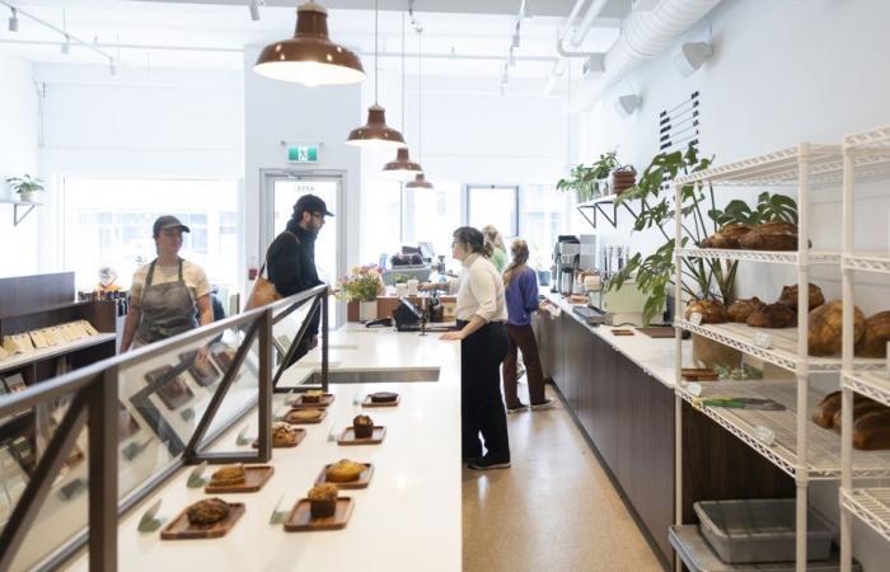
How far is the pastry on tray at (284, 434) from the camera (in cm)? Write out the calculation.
Edge pixels: (283, 421), (283, 447)
Real size ≈ 8.2 cm
Size in pixels = 447 - 421 = 26 px
Focal length ≈ 670 px
Distance from the camera = focal length × real size / size in pixels = 670 × 8.2 / 26 = 211.3 cm
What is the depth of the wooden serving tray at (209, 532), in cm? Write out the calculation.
Edge pixels: (159, 537), (245, 504)
Real size ≈ 19.8 cm
Size in pixels = √((245 - 159)² + (537 - 504)²) = 92 px
Distance from the camera = focal length × real size / size in pixels = 670 × 19.8 / 92 = 144.2 cm
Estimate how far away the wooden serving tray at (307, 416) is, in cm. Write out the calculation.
Edge pixels: (283, 416), (325, 414)
Real size ≈ 14.9 cm
Size in pixels = √((325 - 283)² + (416 - 414)²) = 42 px
Distance from the camera = focal length × real size / size in pixels = 670 × 14.9 / 42 = 237.7 cm
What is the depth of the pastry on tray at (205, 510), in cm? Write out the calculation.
Edge pixels: (185, 514), (231, 507)
Real size ≈ 10.4 cm
Size in pixels = √((231 - 185)² + (514 - 507)²) = 47 px
Distance from the camera = focal length × real size / size in pixels = 670 × 10.4 / 47 = 148.3 cm
